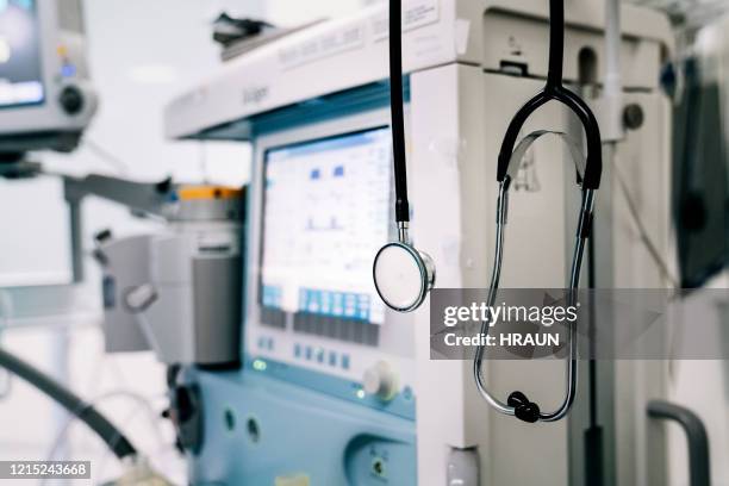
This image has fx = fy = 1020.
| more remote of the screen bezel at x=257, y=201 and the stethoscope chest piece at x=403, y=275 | The screen bezel. |
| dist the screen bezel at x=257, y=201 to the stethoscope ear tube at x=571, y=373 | 48.2 cm. |
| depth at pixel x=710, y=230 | 126.9 cm. |
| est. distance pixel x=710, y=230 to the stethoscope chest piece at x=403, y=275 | 65.0 cm. |
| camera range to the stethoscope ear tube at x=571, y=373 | 71.4 cm. |
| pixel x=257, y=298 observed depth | 108.6 cm. |
